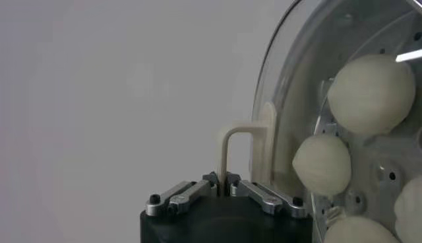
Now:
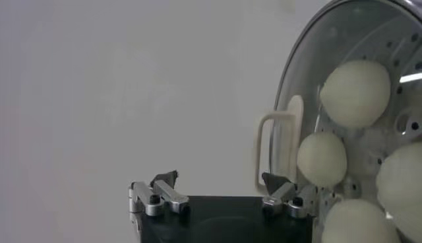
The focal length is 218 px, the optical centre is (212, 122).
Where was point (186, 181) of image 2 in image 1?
[171, 179]
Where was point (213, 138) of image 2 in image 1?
[202, 134]
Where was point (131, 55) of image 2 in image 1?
[112, 37]
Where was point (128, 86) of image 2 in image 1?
[108, 73]
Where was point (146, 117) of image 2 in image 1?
[128, 109]
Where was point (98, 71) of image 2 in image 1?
[74, 55]
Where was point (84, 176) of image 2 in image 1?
[59, 172]
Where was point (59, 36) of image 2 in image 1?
[26, 11]
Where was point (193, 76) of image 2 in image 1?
[182, 64]
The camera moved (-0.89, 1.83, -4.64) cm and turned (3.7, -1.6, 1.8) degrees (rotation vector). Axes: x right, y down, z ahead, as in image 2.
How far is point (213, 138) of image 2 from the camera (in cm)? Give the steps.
Match in image 1: (202, 134)
Lens distortion: small
Without the rotation = (202, 134) rotated by (-3.7, 1.6, -1.8) degrees = (209, 148)
Disparity in y = 148 − 138 = 10 px
Pixels from centre = 148 − 122 = 26 px
Depth = (focal length × move down − pixels from centre × move ahead) ÷ disparity = (218 × 1.83 − 26 × (-4.64)) ÷ 10 = (398.94 − (-120.64)) ÷ 10 = 519.58 ÷ 10 = 52.0 cm
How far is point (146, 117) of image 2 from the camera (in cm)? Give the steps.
Match in image 1: (128, 109)
Lens distortion: small
Without the rotation = (128, 109) rotated by (-3.7, 1.6, -1.8) degrees = (135, 126)
Disparity in x = 135 − 146 = -11 px
Pixels from centre = 135 − 212 = -77 px
Depth = (focal length × move right − pixels from centre × move ahead) ÷ disparity = (218 × (-0.89) − (-77) × (-4.64)) ÷ (-11) = (-194.02 − 357.28) ÷ (-11) = -551.3 ÷ (-11) = 50.1 cm
